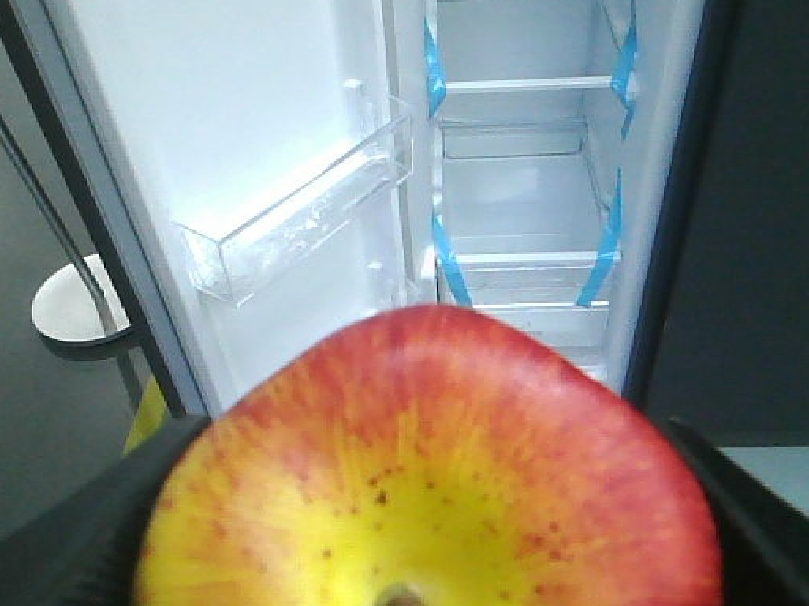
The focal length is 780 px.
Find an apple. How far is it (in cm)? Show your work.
Location: (431, 505)
Opposite edges: (161, 493), (702, 493)
Apparent span = 702 − 161 = 541 px
Physical span ≈ 6.3 cm
Distance = focal length × physical span / apparent span = 780 × 6.3 / 541 = 9.1 cm
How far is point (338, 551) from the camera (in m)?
0.085
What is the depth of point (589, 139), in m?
1.435
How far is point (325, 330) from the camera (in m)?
0.987
